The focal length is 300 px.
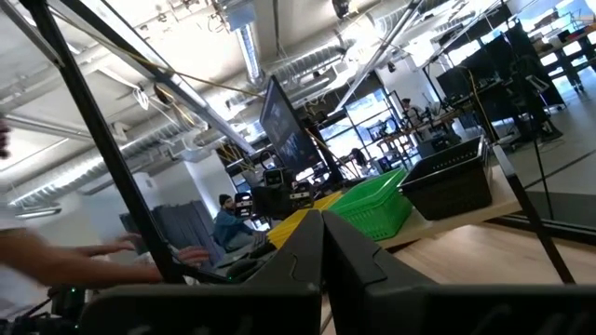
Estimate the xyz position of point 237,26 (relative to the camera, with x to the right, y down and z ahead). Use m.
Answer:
(-0.527, -1.330, 2.778)

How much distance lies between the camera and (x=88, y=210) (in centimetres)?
442.3

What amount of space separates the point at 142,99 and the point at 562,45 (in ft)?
17.163

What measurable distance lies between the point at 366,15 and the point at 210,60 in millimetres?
2097

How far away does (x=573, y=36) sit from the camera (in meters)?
3.702

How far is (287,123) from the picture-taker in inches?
48.30

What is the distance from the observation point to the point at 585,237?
1.466 ft

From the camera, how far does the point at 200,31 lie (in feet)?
9.863

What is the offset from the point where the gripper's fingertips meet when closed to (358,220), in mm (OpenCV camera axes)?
(90, 61, 363)

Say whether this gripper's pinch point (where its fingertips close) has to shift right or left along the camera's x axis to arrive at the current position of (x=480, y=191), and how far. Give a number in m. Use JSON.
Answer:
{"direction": "right", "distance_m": 0.231}

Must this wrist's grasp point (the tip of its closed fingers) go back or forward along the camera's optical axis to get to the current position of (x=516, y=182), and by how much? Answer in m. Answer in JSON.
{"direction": "forward", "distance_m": 0.257}

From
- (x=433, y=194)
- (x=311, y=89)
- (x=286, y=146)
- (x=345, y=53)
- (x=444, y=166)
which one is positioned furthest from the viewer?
(x=311, y=89)

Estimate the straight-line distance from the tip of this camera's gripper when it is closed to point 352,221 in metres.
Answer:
0.383

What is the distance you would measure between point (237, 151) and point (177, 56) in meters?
2.127

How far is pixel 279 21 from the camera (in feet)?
11.683

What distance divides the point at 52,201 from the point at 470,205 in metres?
5.369

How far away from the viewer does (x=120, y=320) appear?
35 millimetres

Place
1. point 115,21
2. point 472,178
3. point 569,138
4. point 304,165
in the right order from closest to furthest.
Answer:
point 472,178
point 304,165
point 115,21
point 569,138

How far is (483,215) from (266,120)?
1209mm

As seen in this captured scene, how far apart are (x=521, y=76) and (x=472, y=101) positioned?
1.813 ft

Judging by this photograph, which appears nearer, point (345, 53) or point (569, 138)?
point (569, 138)

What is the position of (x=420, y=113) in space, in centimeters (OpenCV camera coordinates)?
(194.5, -86.2, 463.7)

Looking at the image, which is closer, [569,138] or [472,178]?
[472,178]

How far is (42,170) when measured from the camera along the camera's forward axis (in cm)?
392.4

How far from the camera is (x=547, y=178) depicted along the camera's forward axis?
2.685m

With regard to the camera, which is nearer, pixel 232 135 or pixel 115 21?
pixel 115 21

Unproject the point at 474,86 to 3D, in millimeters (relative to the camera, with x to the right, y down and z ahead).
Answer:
(2236, -1041, 3707)
